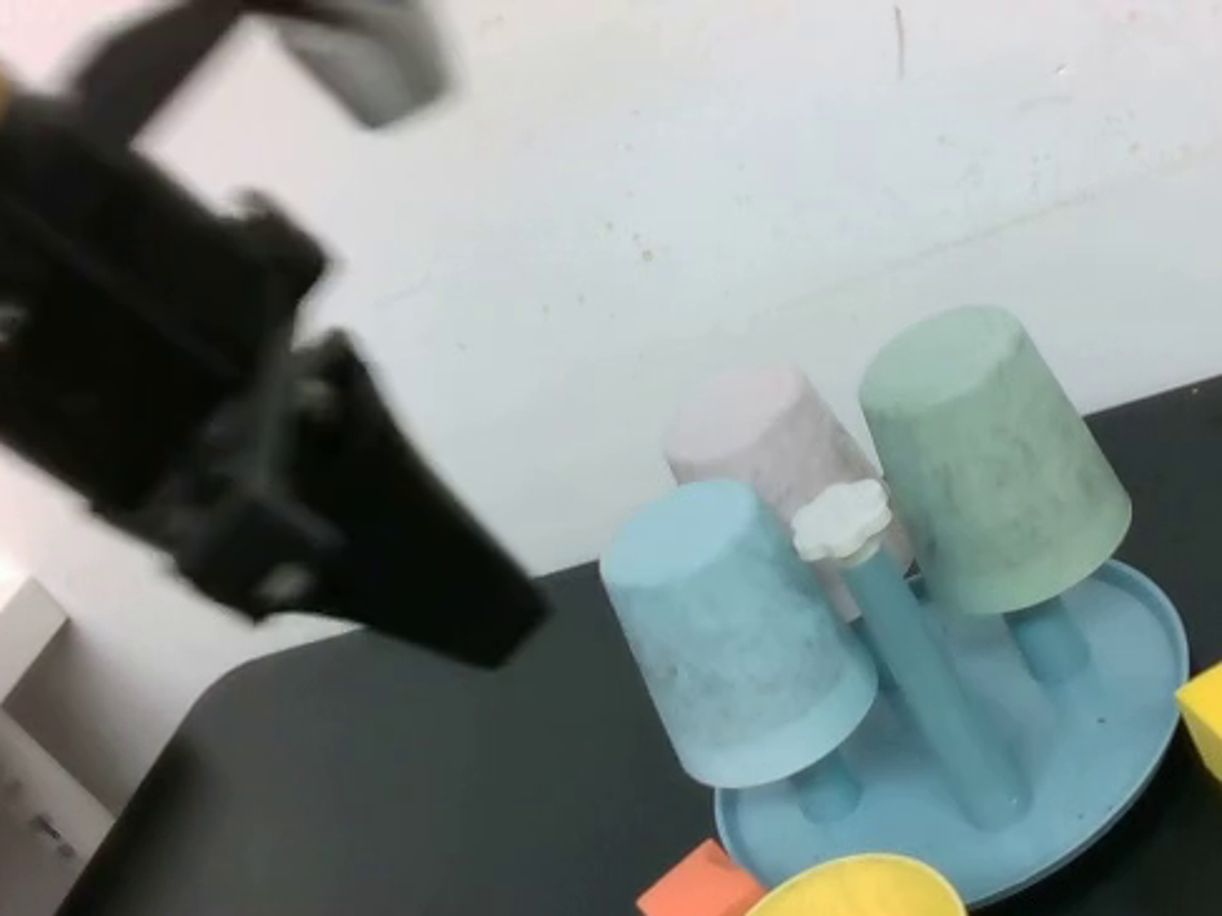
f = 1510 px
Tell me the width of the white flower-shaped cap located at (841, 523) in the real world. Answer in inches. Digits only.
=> 1.1
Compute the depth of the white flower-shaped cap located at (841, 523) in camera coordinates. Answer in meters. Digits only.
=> 0.437
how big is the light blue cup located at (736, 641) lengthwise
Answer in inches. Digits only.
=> 3.9
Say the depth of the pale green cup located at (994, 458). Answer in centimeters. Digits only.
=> 46.9
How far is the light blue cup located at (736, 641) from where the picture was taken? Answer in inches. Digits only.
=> 18.1
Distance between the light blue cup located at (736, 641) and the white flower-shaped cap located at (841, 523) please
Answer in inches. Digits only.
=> 2.0
